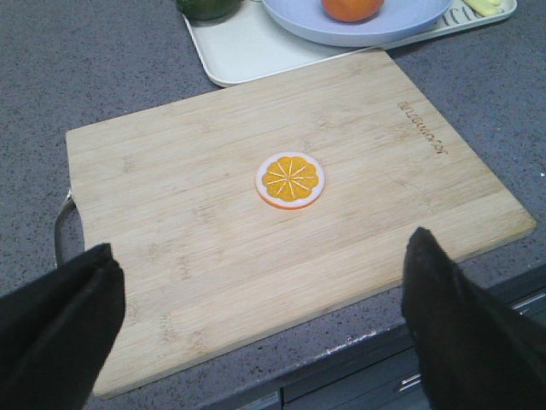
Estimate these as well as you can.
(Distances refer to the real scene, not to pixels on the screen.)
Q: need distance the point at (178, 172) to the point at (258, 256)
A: 11 cm.
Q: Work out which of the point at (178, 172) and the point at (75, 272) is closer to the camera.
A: The point at (75, 272).
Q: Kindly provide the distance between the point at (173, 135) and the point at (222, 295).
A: 16 cm.
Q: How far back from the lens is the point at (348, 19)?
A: 47 cm.
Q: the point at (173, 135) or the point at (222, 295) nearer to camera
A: The point at (222, 295).
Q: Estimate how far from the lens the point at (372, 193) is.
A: 34 cm.
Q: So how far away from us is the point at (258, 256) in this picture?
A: 31 cm.
